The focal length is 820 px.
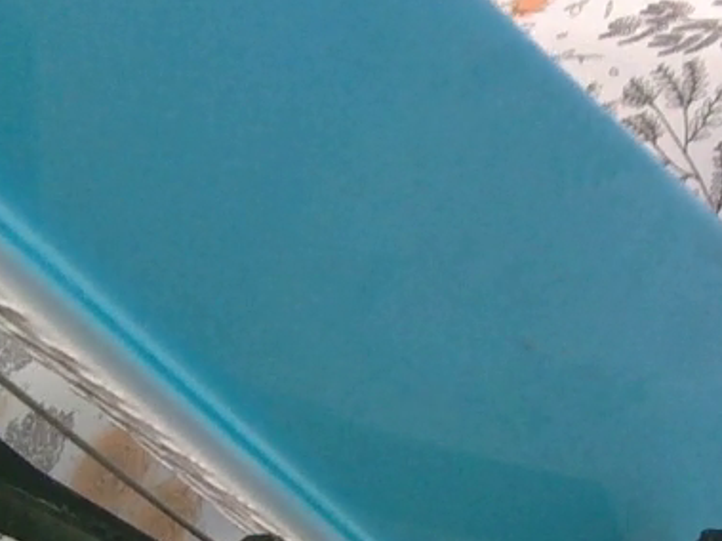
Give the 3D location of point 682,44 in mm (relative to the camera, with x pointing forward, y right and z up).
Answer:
(262, 107, 75)

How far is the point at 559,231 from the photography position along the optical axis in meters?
0.10

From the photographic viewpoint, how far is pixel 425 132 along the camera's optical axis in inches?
3.54

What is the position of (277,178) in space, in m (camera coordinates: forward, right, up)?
(0.083, -0.008, 0.009)

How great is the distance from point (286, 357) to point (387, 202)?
0.02 metres

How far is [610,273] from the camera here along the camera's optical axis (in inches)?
3.89

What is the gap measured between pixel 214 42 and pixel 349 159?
17 millimetres

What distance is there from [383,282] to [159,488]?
8.68 inches

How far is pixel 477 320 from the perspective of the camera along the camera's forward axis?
3.57 inches

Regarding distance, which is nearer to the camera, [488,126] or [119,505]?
[488,126]

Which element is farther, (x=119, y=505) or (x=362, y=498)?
(x=119, y=505)

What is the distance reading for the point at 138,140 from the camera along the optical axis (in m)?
0.08

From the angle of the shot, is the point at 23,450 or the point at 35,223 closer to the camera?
the point at 35,223

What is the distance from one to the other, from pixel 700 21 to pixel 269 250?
0.23 metres

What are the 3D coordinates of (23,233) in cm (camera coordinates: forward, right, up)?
(7.5, -2.9, 0.3)

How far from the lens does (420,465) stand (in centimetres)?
8.7

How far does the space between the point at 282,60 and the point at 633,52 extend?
0.22 m

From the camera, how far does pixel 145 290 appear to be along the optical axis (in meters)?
0.08

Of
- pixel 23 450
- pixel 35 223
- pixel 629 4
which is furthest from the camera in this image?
pixel 23 450

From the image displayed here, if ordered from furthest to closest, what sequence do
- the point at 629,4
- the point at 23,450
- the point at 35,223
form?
the point at 23,450, the point at 629,4, the point at 35,223

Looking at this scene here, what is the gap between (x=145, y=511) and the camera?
28.1 cm

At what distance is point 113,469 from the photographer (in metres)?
0.29
